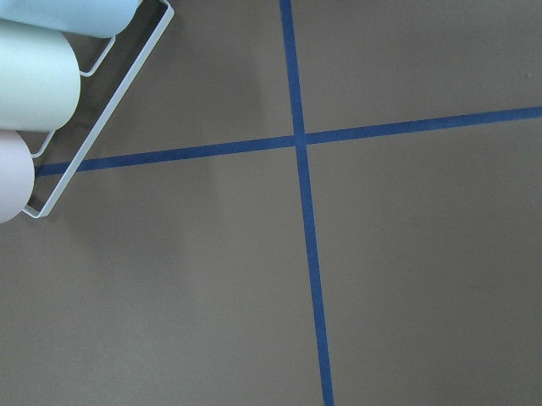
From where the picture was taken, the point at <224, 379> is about 37.9 centimetres away.
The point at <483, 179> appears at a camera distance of 35.6 centimetres.
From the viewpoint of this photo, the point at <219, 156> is 36.0 centimetres away.
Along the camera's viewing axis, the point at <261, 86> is 35.3 centimetres out.
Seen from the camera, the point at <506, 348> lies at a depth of 37.0 centimetres.
